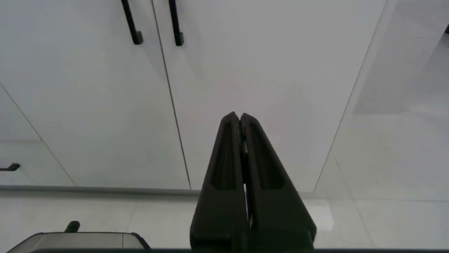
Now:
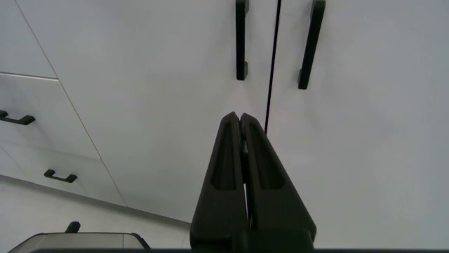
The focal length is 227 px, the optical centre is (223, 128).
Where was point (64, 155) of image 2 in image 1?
[5, 142]
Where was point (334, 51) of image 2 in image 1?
[192, 17]
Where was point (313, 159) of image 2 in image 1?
[206, 103]
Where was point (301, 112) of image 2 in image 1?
[186, 66]
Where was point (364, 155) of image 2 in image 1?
[237, 94]
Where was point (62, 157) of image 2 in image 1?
[2, 145]
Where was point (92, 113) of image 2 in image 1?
[27, 92]
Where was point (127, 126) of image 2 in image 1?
[61, 100]
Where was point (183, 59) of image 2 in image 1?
[95, 34]
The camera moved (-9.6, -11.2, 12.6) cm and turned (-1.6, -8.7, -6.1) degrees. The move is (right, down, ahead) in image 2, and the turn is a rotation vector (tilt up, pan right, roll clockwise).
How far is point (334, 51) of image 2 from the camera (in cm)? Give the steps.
Match in image 1: (192, 17)
Lens distortion: small
With the camera's turn undone = (192, 17) rotated by (1.6, 8.7, 6.1) degrees = (239, 9)
Disparity in x = 239 - 334 = -95 px
Pixels from centre = 239 - 223 = 16 px
Depth = (focal length × move right - pixels from centre × move ahead) / disparity = (227 × (-9.6) - 16 × 12.6) / (-95) = (-2179.2 - 201.6) / (-95) = -2380.8 / (-95) = 25.1 cm
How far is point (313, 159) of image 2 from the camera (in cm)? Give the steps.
Match in image 1: (206, 103)
Lens distortion: small
With the camera's turn undone = (206, 103) rotated by (1.6, 8.7, 6.1) degrees = (244, 97)
Disparity in x = 244 - 313 = -69 px
Pixels from centre = 244 - 223 = 21 px
Depth = (focal length × move right - pixels from centre × move ahead) / disparity = (227 × (-9.6) - 21 × 12.6) / (-69) = (-2179.2 - 264.6) / (-69) = -2443.8 / (-69) = 35.4 cm
